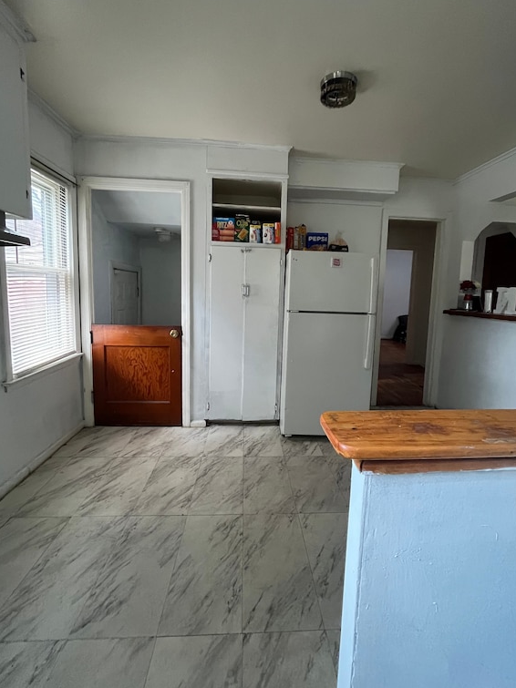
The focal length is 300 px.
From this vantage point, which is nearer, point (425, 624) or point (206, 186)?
point (425, 624)

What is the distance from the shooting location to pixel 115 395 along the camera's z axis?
2.73 m

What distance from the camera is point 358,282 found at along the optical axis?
7.90 ft

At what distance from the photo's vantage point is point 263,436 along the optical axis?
2.67 m

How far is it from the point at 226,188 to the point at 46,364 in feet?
6.74

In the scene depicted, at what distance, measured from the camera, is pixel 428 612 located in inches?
24.6

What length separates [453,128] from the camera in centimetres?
198

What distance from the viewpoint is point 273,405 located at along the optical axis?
278 cm

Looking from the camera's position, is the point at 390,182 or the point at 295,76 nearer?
the point at 295,76

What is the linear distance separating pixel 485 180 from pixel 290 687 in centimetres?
361

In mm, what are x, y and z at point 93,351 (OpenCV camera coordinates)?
(-1429, 50, 2660)

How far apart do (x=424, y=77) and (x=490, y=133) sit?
0.94 metres

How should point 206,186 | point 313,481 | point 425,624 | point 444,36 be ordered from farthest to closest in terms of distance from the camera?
point 206,186 > point 313,481 > point 444,36 > point 425,624

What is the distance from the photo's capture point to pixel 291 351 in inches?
98.9

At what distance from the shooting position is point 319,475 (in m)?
2.13

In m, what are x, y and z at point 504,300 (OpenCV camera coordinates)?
(1.95, -0.35, 2.29)

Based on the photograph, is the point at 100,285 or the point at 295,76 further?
the point at 100,285

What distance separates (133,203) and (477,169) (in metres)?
3.14

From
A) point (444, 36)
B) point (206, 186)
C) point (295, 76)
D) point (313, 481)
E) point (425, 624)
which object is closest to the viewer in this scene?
point (425, 624)

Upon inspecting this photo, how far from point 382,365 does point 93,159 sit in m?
4.89

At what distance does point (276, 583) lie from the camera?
1.35 m

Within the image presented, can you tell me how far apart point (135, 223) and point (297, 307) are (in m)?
1.65

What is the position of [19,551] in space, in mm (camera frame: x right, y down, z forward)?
(-1119, 970, 1504)
